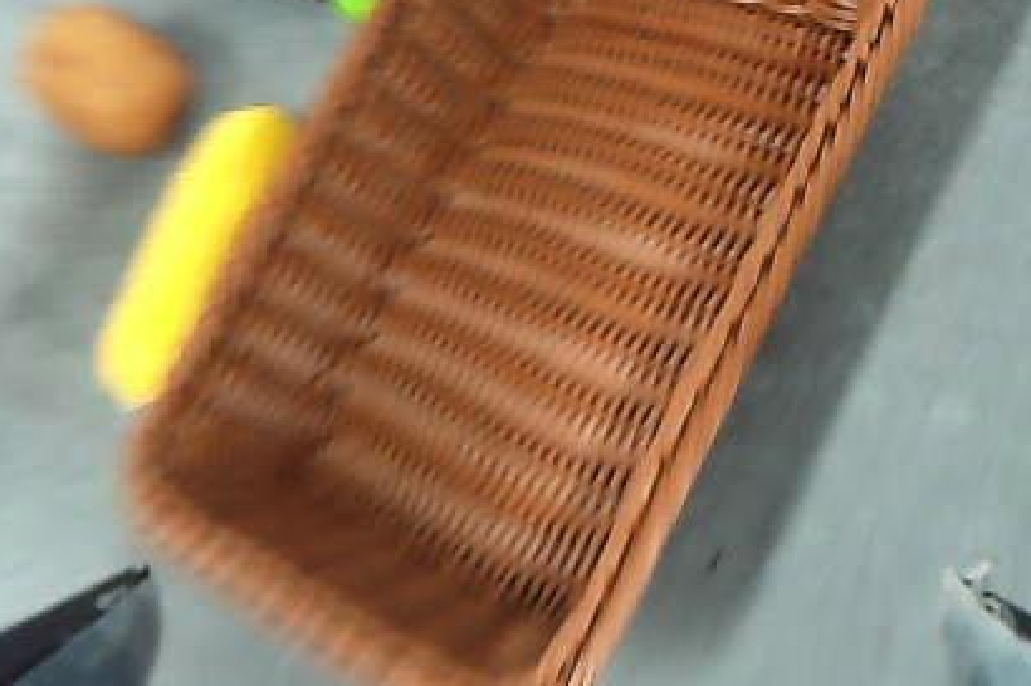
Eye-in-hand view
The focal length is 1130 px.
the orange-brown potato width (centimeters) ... 7
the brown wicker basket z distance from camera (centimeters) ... 42
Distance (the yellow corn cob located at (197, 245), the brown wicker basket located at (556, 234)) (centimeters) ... 14
